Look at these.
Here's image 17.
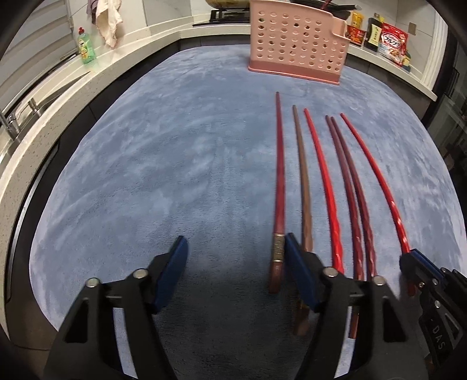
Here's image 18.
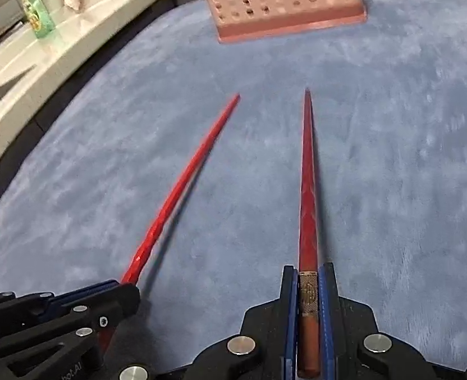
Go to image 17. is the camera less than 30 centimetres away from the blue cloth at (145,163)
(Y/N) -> Y
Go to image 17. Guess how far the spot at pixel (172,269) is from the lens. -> 8.6 centimetres
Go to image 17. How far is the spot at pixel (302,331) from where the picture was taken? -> 8.4 centimetres
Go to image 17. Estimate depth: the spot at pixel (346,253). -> 11.1 centimetres
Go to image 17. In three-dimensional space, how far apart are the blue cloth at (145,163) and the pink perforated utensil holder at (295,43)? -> 29.5 centimetres
